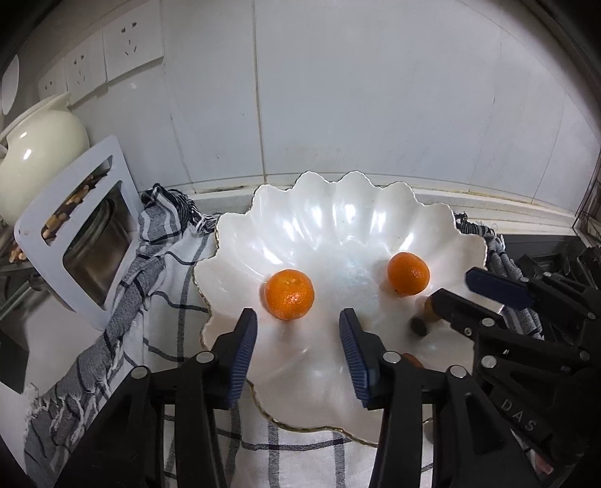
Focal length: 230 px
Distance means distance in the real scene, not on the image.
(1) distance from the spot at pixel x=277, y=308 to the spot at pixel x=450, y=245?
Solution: ~8.2in
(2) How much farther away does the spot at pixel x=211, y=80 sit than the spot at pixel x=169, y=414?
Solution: ~1.9in
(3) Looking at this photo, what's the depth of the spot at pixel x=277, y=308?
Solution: ~7.6in
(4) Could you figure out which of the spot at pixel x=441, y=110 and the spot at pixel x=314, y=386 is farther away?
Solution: the spot at pixel x=441, y=110
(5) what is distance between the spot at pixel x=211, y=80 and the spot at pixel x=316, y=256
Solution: ~9.5in
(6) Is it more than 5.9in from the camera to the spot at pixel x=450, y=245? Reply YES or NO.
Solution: YES
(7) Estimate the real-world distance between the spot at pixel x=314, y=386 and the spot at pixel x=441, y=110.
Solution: ~13.7in
